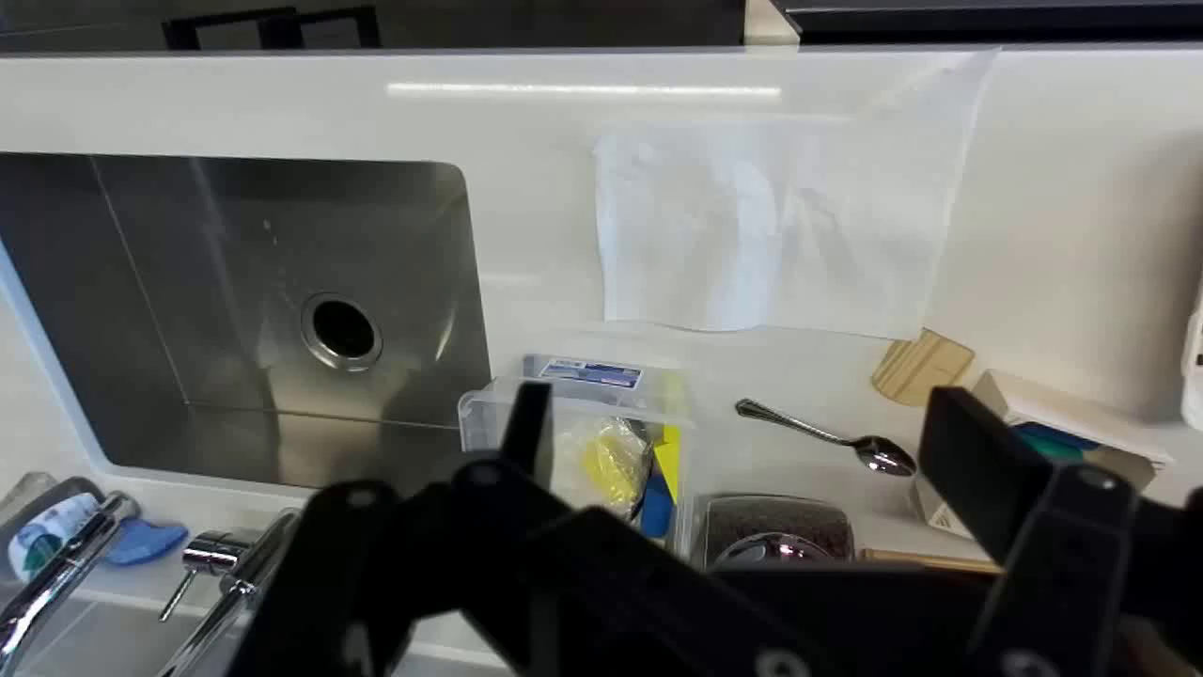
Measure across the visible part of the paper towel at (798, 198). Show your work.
Physical size ≈ 27.6 cm
Edges: (597, 204), (953, 194)
Size in pixels = √((953 − 597)² + (204 − 194)²) = 356 px
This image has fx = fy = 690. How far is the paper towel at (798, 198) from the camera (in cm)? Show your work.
Depth = focal length × physical size / size in pixels = 690 × 27.6 / 356 = 53.5 cm
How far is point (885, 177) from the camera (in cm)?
52.4
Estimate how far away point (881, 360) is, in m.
0.599
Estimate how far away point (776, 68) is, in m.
0.503
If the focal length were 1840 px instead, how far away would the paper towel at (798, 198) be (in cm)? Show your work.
Depth = focal length × physical size / size in pixels = 1840 × 27.6 / 356 = 142.7 cm
